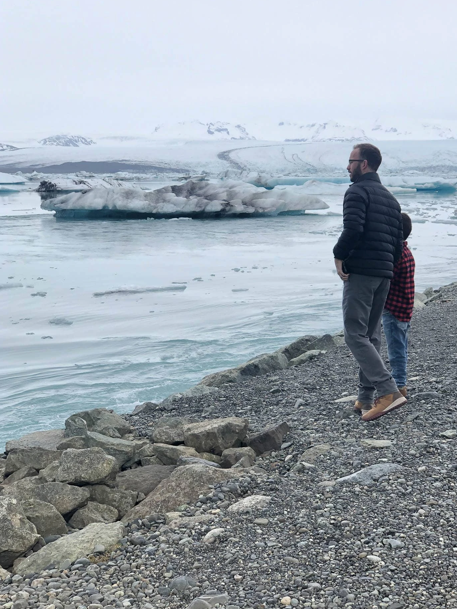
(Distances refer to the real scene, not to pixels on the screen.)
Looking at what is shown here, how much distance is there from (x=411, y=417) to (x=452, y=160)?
184ft

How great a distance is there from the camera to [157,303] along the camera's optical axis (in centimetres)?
929

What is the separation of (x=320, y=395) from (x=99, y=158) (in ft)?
219

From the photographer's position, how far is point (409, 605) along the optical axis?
6.42 feet

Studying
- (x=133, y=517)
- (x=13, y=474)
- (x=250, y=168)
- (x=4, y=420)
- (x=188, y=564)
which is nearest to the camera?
(x=188, y=564)

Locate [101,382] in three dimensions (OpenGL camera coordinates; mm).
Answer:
(-1228, -756, -6147)

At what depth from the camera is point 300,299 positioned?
31.5 feet

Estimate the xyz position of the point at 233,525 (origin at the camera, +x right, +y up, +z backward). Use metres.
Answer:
(0.02, -0.92, -2.66)

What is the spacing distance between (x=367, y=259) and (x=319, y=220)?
1976 cm

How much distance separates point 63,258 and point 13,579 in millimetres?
11605

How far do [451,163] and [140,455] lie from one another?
182ft

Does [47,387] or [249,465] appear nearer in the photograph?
[249,465]

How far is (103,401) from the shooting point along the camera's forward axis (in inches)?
225

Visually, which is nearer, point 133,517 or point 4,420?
point 133,517

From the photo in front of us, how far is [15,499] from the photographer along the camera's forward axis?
2.93 metres

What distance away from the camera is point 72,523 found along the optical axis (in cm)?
305

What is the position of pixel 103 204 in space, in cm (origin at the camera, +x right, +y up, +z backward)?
(-445, 357, -2241)

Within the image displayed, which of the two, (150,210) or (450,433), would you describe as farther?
(150,210)

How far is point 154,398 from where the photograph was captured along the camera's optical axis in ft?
19.0

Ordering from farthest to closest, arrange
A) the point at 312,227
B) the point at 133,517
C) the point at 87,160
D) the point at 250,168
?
1. the point at 87,160
2. the point at 250,168
3. the point at 312,227
4. the point at 133,517

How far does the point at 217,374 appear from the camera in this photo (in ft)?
18.6

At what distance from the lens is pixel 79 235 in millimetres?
18173

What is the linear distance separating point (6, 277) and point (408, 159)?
159ft
